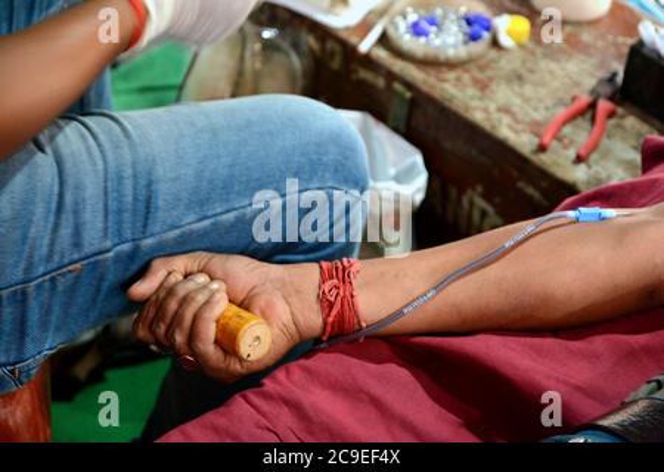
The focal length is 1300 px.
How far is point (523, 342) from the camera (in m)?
1.110
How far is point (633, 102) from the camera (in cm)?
151.2
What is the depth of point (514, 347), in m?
1.104
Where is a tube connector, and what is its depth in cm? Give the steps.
Pixel: (592, 214)
Endpoints: (568, 216), (617, 214)
Span in pixels = sqrt((617 - 568)^2 + (216 - 214)^2) = 49 px
True span ≈ 4.3 cm
Distance from the camera = focal length * true span / span in pixels = 1300 * 4.3 / 49 = 114.1 cm
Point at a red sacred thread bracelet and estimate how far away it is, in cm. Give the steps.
Pixel: (340, 298)
Endpoints: (338, 261), (340, 335)
Span in pixels = sqrt((340 - 338)^2 + (335 - 261)^2) = 74 px
True span ≈ 6.5 cm
Distance from the camera = focal length * true span / span in pixels = 1300 * 6.5 / 74 = 114.2 cm
